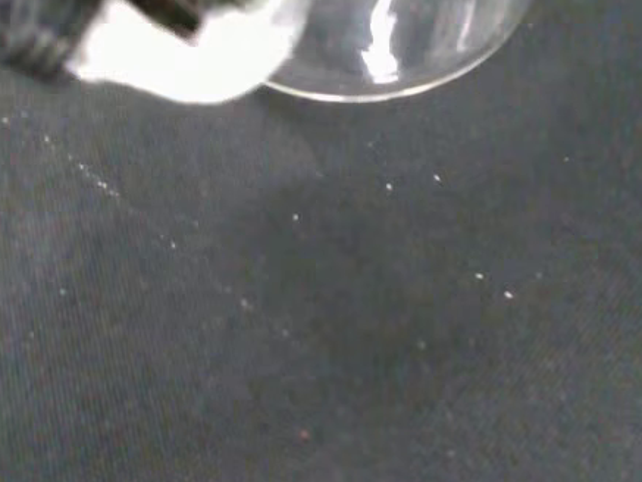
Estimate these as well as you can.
Camera-wise, the surface at (293,152) or the surface at (573,457), which is closer? Tell me briefly. Answer: The surface at (573,457), by the look of it.
How far is the surface at (419,15) from me, looking through this camera? Tell me briefly. Answer: 6.3 inches or so.
which of the surface at (304,407) and the surface at (256,108) does the camera see from farther away
Answer in a sentence. Answer: The surface at (256,108) is further away.
Estimate how far from the lens the surface at (12,294) is. Answer in a sentence. Answer: The camera is 5.4 inches from the surface at (12,294).
Checking: how far is the surface at (119,113) from my camera right now? Tell me briefly. Answer: Looks like 6.0 inches.
